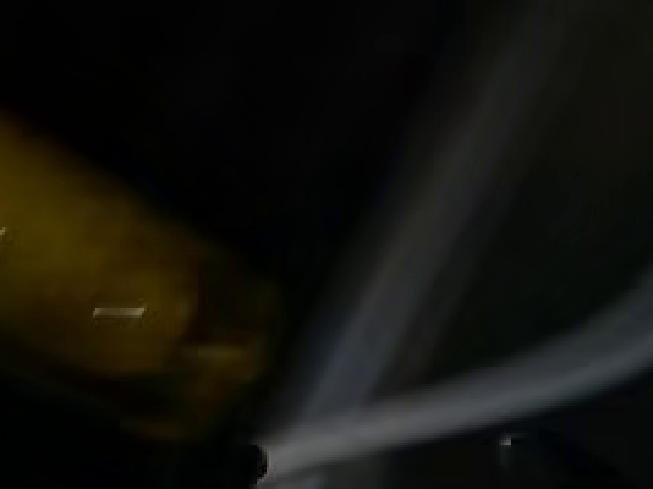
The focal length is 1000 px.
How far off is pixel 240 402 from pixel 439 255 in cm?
9.8

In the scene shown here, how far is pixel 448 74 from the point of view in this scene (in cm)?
40.3

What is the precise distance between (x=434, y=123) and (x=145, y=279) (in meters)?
0.129

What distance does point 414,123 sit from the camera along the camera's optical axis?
400mm

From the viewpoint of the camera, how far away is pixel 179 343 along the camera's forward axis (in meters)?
0.396

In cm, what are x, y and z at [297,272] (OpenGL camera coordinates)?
(-1.2, -1.2, -40.5)

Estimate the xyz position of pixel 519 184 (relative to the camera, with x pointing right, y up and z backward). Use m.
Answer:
(0.075, 0.023, -0.392)

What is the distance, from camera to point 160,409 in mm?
401

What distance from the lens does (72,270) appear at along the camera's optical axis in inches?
14.93

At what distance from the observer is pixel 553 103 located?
0.398m

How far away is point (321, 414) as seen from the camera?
1.223ft

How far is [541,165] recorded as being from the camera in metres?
0.395

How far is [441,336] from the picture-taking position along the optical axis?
37.7 centimetres

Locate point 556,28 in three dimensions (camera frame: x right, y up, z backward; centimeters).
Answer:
(9.0, 8.4, -40.1)

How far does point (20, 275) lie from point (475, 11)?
0.207 metres

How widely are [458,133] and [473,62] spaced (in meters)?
0.030
